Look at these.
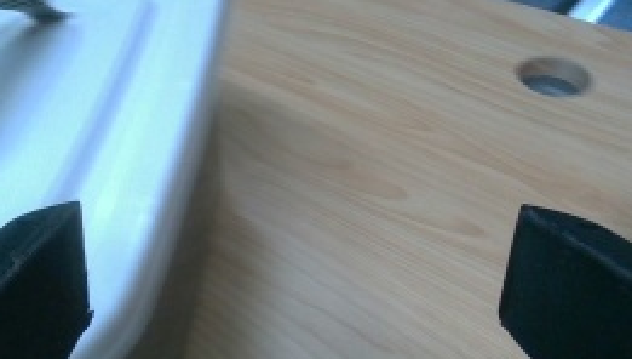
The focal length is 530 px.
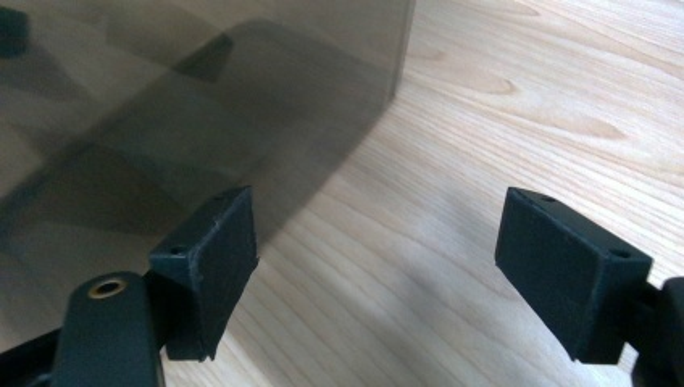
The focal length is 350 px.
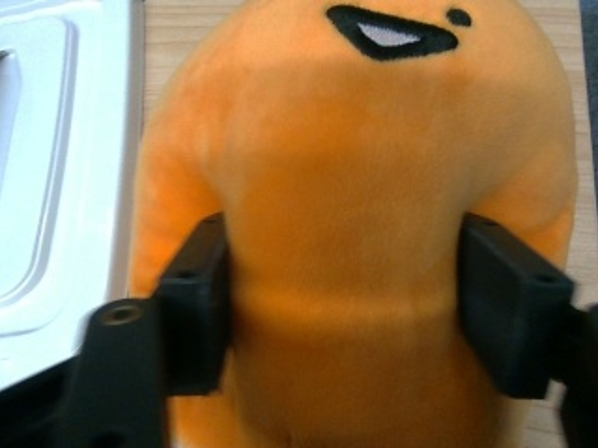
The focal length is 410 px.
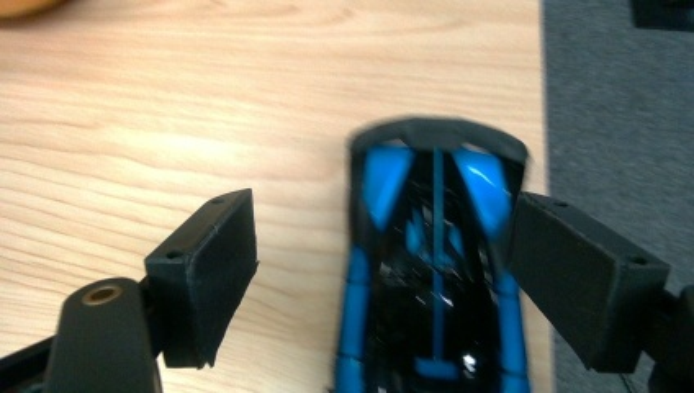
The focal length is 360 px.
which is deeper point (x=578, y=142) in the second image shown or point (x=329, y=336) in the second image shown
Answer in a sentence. Point (x=578, y=142) in the second image shown, it's more distant.
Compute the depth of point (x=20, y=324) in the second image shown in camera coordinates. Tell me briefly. Somewhere near 0.135 meters.
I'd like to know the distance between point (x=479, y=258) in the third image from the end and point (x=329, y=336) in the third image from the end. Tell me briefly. Straight line: 0.063 meters.
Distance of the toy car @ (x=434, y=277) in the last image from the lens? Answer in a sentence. Its depth is about 0.123 meters.
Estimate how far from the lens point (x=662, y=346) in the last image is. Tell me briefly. Maybe 0.062 meters.
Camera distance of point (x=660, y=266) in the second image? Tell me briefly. 0.125 meters from the camera.
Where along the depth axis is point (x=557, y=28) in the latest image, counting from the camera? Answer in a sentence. Point (x=557, y=28) in the latest image sits about 0.973 meters away.
